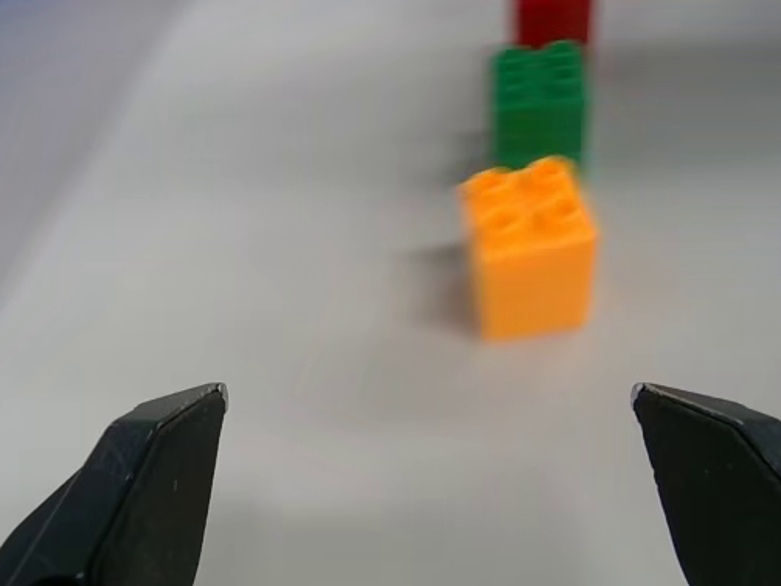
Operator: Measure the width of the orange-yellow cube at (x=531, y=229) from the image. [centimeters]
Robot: 3.2 centimeters or so.
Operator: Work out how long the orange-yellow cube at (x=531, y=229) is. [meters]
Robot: Looks like 0.047 meters.
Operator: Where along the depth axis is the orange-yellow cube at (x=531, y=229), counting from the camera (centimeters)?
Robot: The camera is 16.3 centimeters from the orange-yellow cube at (x=531, y=229).
